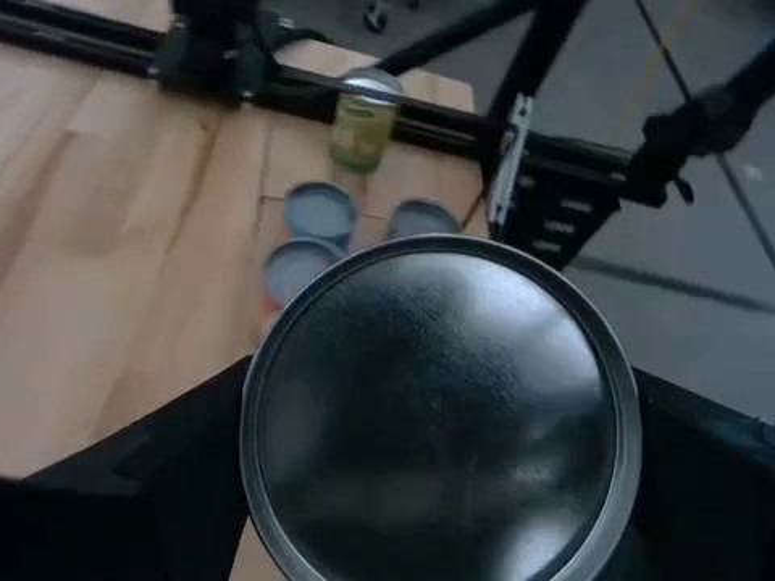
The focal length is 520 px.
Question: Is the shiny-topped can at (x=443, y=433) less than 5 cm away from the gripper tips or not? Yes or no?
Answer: Yes.

